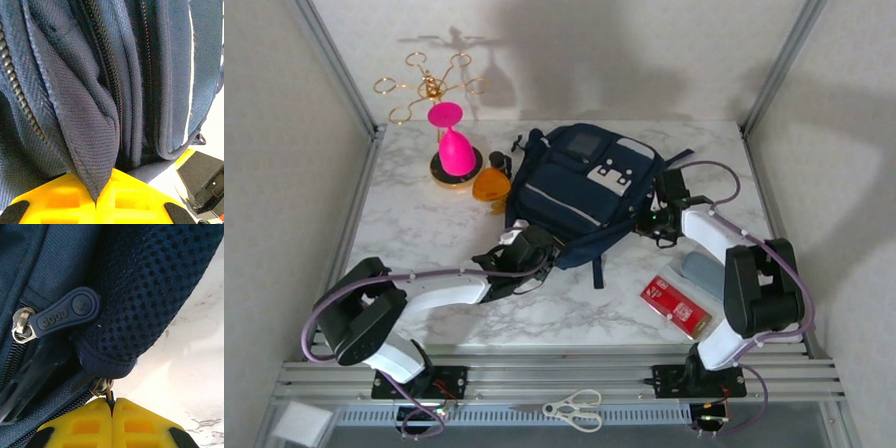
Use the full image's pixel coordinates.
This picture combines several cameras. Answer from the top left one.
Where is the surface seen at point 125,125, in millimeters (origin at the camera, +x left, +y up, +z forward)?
(-6, -7, 100)

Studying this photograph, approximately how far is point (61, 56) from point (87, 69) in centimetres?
1.1

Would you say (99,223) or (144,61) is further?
(144,61)

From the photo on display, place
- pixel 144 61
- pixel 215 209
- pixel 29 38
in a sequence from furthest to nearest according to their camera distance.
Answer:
pixel 215 209 → pixel 144 61 → pixel 29 38

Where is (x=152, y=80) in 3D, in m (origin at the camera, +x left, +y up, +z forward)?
(-0.020, 0.015, 0.107)

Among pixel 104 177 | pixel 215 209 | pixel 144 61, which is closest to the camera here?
pixel 104 177

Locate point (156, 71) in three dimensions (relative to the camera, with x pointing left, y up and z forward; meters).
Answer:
(-0.021, 0.020, 0.103)

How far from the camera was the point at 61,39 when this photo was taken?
0.213 feet

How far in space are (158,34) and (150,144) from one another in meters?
0.061

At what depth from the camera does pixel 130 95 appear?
0.312 ft

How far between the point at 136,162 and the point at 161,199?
0.047m

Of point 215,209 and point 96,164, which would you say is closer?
point 96,164

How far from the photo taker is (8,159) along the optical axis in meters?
0.070

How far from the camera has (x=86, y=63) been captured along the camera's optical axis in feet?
0.239

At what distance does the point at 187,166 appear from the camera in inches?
10.30

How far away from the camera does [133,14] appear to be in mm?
90

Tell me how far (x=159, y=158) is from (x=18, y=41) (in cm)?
10.7

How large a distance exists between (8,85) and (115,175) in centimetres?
5.1

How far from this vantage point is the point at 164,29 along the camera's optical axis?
0.093 m

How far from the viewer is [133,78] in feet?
0.297

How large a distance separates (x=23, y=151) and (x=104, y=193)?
0.032 meters

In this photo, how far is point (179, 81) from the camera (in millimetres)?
122

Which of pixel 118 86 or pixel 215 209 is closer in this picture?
pixel 118 86
